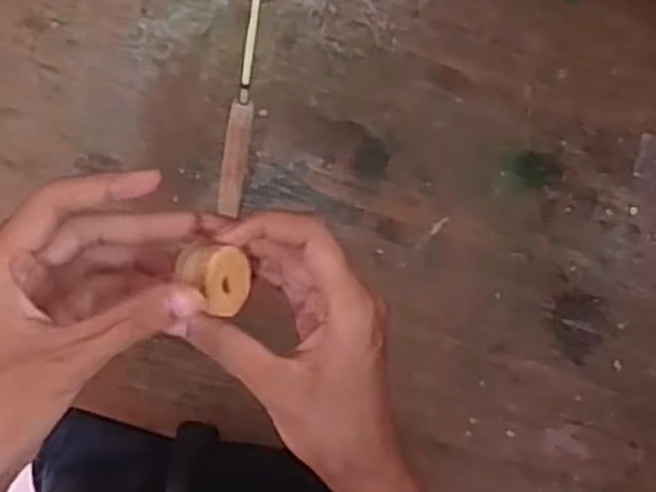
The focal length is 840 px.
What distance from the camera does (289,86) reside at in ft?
2.31

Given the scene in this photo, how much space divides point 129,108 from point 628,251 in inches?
17.16

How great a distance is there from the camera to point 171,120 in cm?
69.3

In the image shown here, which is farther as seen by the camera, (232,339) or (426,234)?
(426,234)

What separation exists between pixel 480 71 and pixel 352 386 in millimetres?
417

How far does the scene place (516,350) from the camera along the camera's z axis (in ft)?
2.30

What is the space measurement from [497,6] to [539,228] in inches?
7.74

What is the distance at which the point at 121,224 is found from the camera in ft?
1.32

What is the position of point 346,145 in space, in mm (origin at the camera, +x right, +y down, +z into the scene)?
(16, -84, 706)

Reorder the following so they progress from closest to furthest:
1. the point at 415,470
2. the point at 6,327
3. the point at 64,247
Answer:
the point at 6,327, the point at 64,247, the point at 415,470

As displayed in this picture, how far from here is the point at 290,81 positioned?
70.4 centimetres

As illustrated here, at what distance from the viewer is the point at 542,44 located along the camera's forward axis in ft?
2.39

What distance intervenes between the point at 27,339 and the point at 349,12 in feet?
1.49

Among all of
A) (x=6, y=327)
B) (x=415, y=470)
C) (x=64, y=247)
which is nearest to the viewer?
(x=6, y=327)

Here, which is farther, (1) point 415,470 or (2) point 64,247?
(1) point 415,470

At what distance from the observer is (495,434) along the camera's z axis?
0.69 meters

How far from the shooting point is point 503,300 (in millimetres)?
704

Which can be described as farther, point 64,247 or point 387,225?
point 387,225

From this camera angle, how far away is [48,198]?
366 mm

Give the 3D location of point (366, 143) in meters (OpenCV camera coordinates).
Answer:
(0.033, -0.086, 0.707)

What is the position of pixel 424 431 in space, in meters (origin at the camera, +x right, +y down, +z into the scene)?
(0.080, 0.152, 0.685)

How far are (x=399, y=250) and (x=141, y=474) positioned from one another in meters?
0.27

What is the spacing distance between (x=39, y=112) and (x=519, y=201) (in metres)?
0.40
